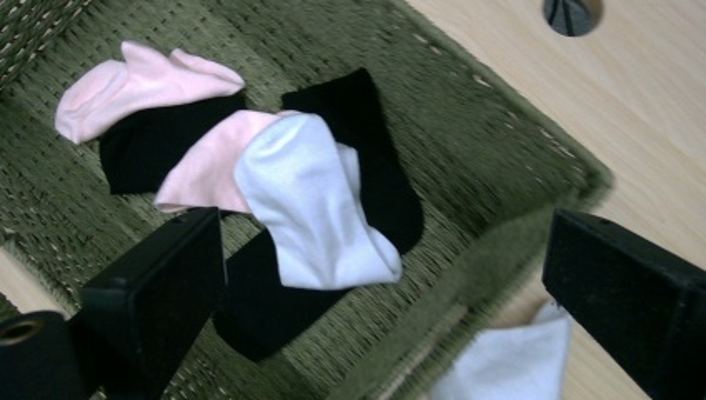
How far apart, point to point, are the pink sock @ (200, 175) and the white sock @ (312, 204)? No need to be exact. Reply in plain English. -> Around 0.09 metres.
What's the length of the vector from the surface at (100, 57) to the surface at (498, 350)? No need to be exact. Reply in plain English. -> Just about 0.41 metres.
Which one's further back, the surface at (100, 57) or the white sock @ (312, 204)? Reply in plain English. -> Probably the surface at (100, 57).
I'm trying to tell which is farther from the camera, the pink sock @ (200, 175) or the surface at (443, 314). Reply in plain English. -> The pink sock @ (200, 175) is deeper.
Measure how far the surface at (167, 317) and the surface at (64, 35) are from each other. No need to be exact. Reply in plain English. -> Just about 0.36 metres.
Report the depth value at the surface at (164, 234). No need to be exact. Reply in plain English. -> Roughly 0.08 metres from the viewpoint.
